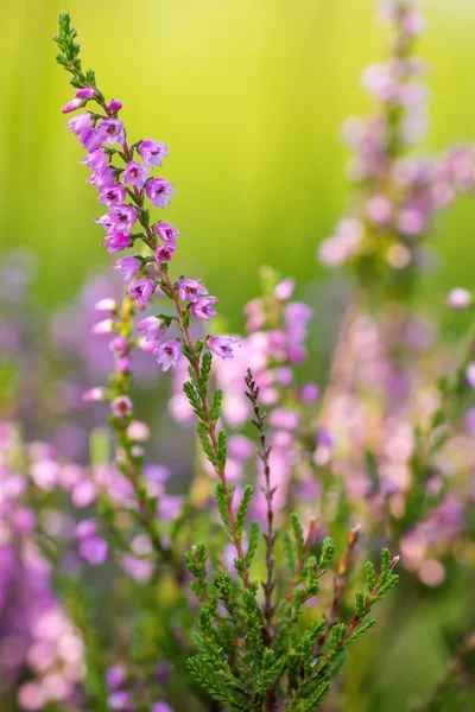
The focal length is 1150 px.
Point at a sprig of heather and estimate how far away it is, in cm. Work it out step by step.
Pixel: (140, 265)
Endpoints: (64, 13), (245, 583)
Size in the image = √((245 - 64)² + (583 - 13)²) = 598 px
Physical size ≈ 9.0 cm
Distance = focal length · physical size / size in the image = 1150 · 9.0 / 598 = 17.3 cm
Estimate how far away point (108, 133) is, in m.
0.172
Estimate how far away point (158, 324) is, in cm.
17.9
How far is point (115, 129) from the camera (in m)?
0.171
